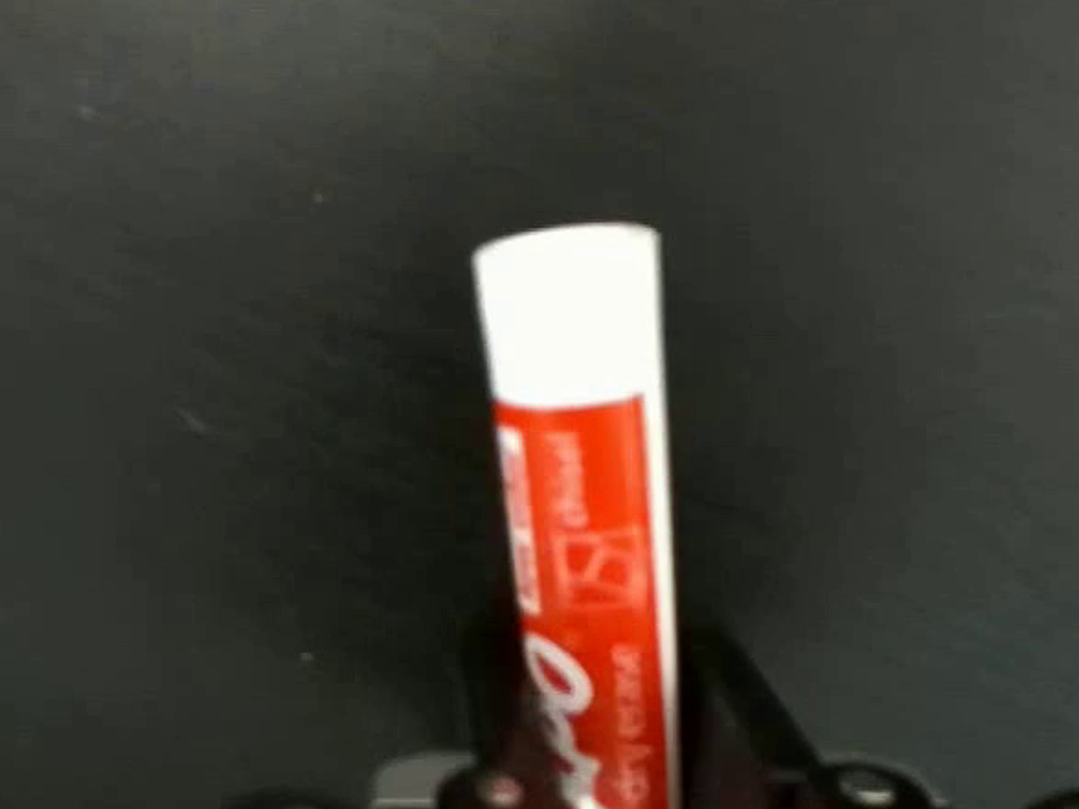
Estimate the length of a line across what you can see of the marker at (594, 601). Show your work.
Physical span ~ 1.7 cm
Edges: (519, 605), (673, 598)
Span in the image = sqrt((673 - 519)**2 + (605 - 598)**2) = 154 px
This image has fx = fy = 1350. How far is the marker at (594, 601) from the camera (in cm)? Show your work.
Depth = focal length * physical span / span in the image = 1350 * 1.7 / 154 = 14.9 cm
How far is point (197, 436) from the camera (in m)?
0.163
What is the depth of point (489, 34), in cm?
14.7
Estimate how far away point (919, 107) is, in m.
0.153
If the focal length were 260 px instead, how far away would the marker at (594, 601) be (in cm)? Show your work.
Depth = focal length * physical span / span in the image = 260 * 1.7 / 154 = 2.9 cm
